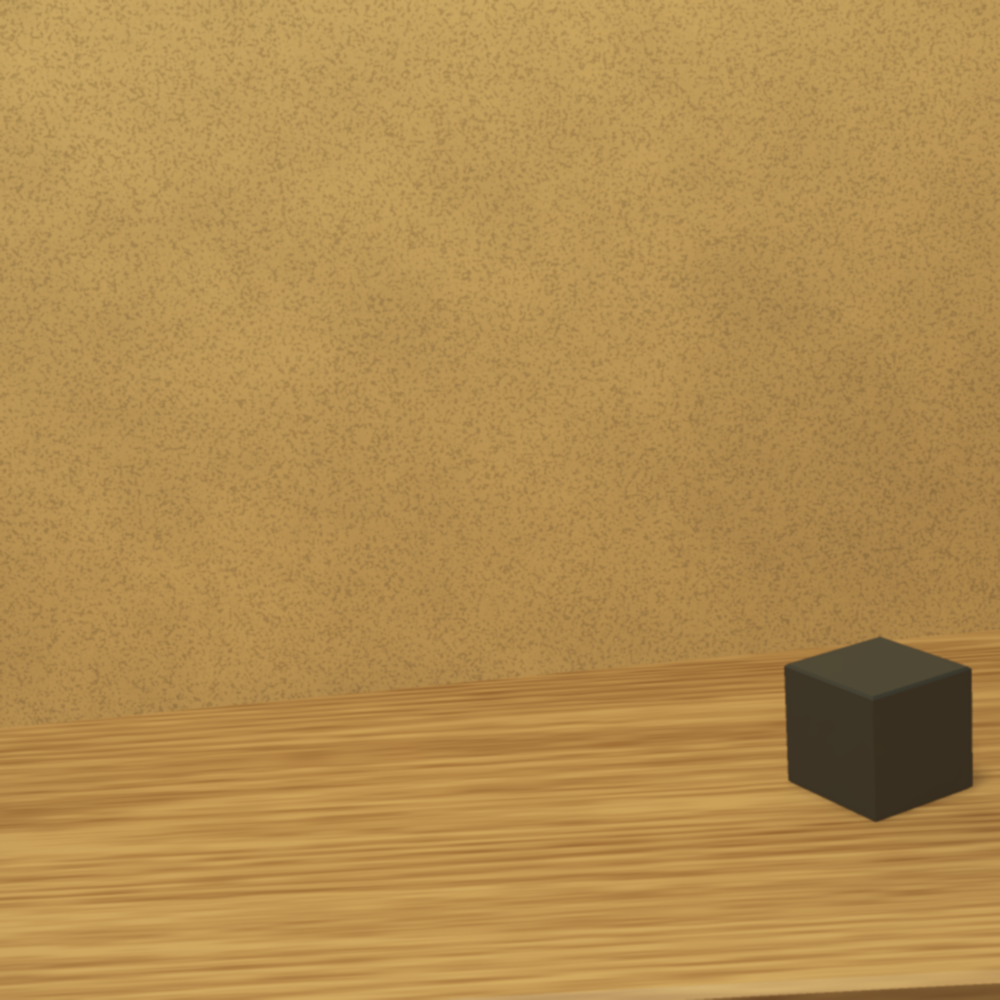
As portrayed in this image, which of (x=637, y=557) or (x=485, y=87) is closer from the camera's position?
(x=485, y=87)

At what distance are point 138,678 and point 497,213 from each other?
0.598ft

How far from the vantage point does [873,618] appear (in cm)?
55.3

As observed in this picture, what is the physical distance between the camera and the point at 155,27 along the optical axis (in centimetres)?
49.2

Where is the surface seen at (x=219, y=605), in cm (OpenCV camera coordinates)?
(-8.7, 3.3, 53.3)

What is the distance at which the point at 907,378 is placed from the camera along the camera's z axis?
535 millimetres

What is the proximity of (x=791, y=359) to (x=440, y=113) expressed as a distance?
13.1 centimetres

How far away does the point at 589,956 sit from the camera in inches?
14.61

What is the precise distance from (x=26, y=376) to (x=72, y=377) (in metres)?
0.013

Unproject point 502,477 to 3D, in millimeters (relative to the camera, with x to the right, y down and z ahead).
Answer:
(1, -7, 532)

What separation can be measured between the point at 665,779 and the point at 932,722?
0.074 metres

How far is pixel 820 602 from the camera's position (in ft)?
1.805

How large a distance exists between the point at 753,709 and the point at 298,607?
144 mm

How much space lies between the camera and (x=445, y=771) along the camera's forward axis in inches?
18.77

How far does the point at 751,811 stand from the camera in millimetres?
437

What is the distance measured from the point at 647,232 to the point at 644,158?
22 mm

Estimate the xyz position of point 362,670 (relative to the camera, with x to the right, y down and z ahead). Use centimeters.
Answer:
(-4.3, 5.4, 54.2)

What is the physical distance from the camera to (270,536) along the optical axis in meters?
0.530

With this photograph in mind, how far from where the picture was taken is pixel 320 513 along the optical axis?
20.84 inches
